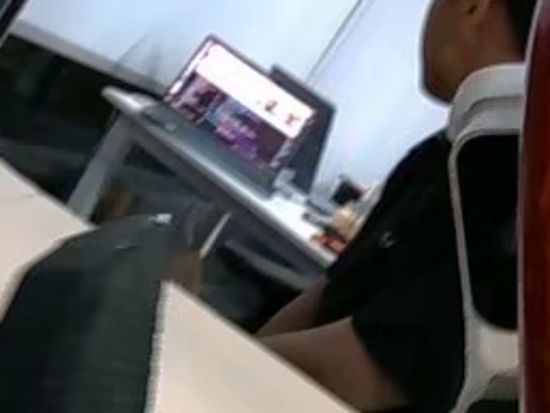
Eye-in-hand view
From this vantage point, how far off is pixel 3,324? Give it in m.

0.074

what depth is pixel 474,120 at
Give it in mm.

151

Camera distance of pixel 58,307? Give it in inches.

3.0

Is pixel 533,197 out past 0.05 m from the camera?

Yes.

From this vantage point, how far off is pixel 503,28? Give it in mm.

859

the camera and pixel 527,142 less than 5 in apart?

Yes.

